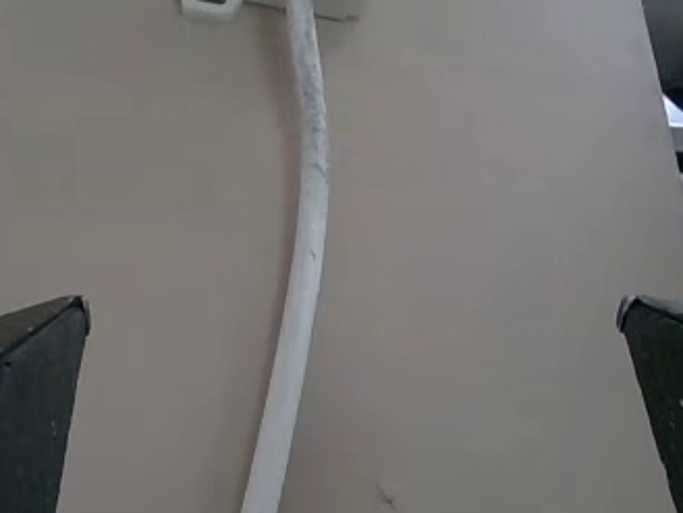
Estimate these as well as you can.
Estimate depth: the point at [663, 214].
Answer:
About 22.0 cm.
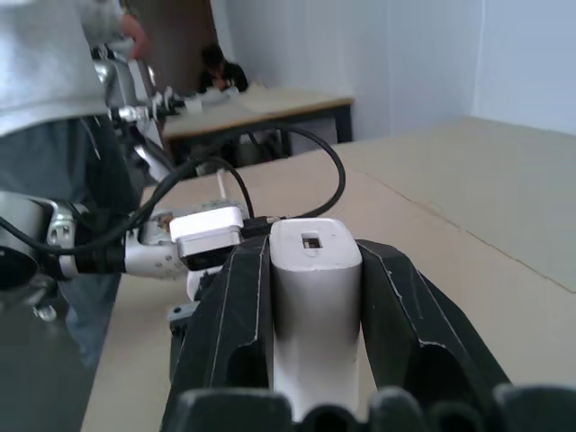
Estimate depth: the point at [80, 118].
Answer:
About 80.0 cm.
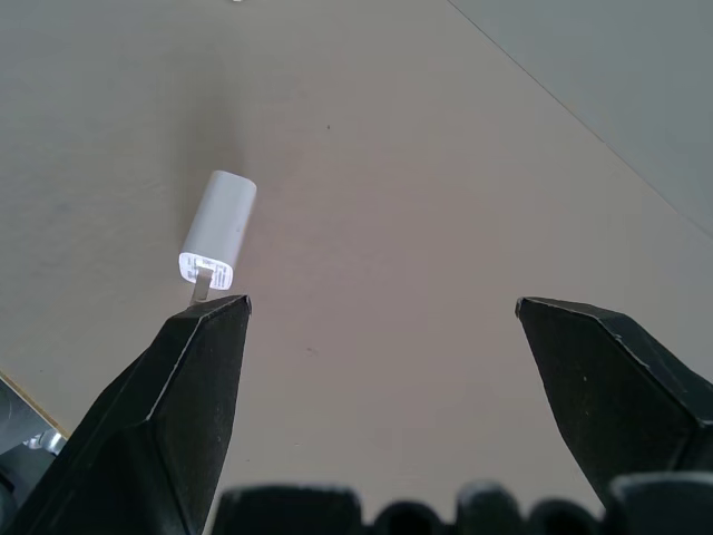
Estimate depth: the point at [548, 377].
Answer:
About 9.0 cm.
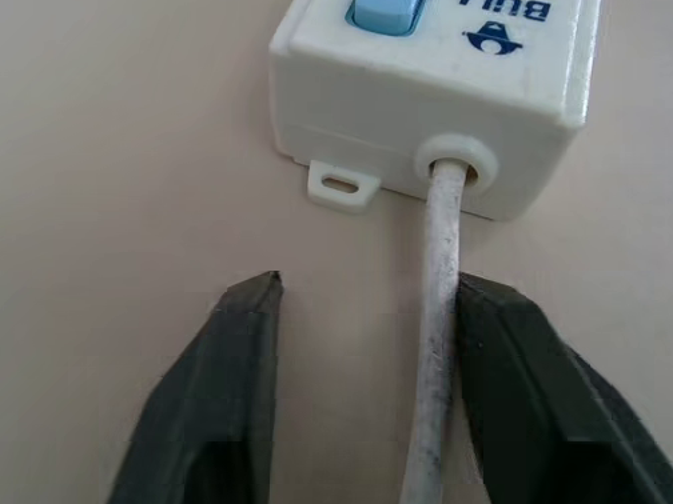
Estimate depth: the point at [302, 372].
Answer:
About 10.1 cm.
